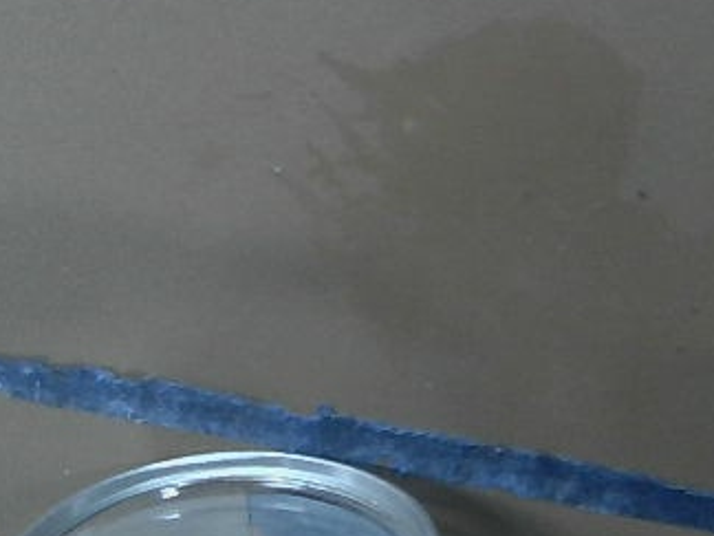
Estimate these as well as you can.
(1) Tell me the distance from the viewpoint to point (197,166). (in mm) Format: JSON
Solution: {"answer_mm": 185}
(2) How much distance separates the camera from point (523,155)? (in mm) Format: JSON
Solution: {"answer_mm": 187}
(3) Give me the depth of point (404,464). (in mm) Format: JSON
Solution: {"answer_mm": 203}
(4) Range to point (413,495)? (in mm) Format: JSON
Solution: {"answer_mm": 205}
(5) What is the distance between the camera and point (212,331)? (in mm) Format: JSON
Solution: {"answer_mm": 194}
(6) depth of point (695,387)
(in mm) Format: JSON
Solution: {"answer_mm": 201}
